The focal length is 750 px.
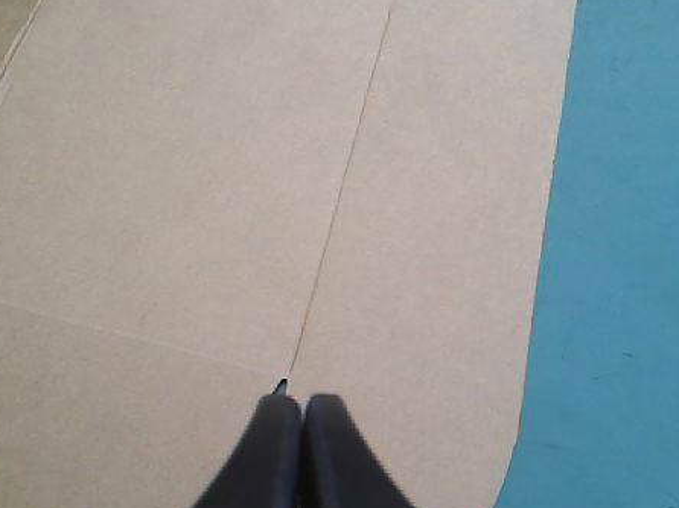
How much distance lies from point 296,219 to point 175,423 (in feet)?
0.358

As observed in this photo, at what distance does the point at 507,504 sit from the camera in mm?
309

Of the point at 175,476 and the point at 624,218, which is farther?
the point at 624,218

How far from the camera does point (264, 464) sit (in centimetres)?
9.4

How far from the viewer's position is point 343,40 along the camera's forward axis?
15.98 inches

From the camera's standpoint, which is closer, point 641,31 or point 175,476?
point 175,476

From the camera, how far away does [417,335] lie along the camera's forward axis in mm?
336

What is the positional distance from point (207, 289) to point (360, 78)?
0.463 feet

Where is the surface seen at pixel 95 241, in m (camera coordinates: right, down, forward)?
(-0.115, -0.006, 0.347)

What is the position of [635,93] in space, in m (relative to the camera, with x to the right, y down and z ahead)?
(0.152, -0.083, 0.401)

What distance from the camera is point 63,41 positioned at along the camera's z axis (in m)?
0.394

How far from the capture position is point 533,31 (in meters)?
0.417

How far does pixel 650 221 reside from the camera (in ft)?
1.208

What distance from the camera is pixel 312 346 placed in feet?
1.088

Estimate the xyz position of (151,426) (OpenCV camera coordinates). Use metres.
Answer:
(-0.079, 0.073, 0.314)

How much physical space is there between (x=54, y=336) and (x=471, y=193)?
0.206 m

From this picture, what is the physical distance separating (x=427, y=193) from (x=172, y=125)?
13.2 centimetres

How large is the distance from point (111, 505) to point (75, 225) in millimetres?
129

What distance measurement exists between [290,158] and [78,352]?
0.446ft

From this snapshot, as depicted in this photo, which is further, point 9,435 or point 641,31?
point 641,31

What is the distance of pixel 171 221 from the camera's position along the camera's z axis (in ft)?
1.159
